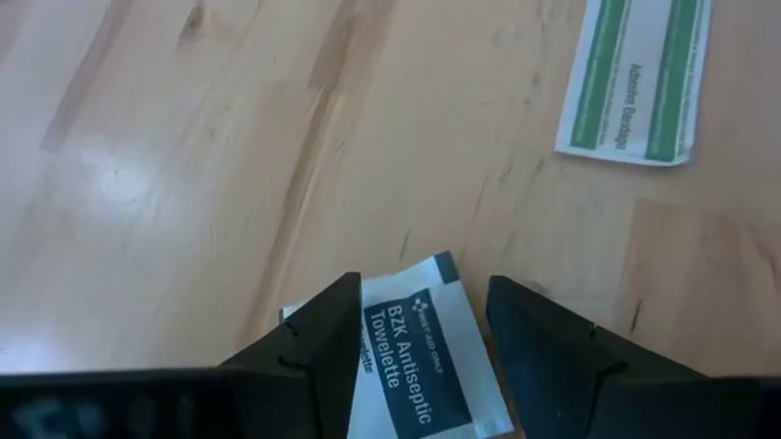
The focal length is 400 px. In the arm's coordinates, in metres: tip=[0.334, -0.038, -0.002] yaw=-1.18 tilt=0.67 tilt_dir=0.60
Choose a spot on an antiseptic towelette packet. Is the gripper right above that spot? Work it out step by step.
Antiseptic towelette packet: at (415, 348)
Spot straight below the gripper: (430, 291)
Gap right in the image ≈ -0.003 m
Gap up in the image ≈ -0.016 m
Image right, in the arm's axes = (cos(yaw), sin(yaw)) = (cos(-1.18), sin(-1.18)) = (0.381, -0.925)
Image up, in the arm's axes = (-sin(yaw), cos(yaw)) = (0.925, 0.381)
Move = gap right × image right + gap up × image up = -0.003 × (0.381, -0.925) + (-0.016) × (0.925, 0.381) = (-0.016, -0.003) m
Goal = tip + move = (0.334, -0.038) + (-0.016, -0.003) = (0.318, -0.041) m
Length of the move = √((-0.016)² + (-0.003)²) = 0.016 m
Lined up (within 0.02 m)? 0.016 < 0.02, so yes
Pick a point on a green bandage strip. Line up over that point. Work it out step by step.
Green bandage strip: at (635, 73)
Spot straight below the gripper: (430, 291)
Gap right in the image ≈ 0.058 m
Gap up in the image ≈ 0.053 m
Image right, in the arm's axes = (cos(yaw), sin(yaw)) = (cos(-1.18), sin(-1.18)) = (0.381, -0.925)
Image up, in the arm's axes = (-sin(yaw), cos(yaw)) = (0.925, 0.381)
Move = gap right × image right + gap up × image up = 0.058 × (0.381, -0.925) + 0.053 × (0.925, 0.381) = (0.071, -0.033) m
Goal = tip + move = (0.334, -0.038) + (0.071, -0.033) = (0.405, -0.071) m
Length of the move = √(0.071² + (-0.033)²) = 0.078 m
Lined up already (within 0.02 m)? 0.078 ≥ 0.02, so no
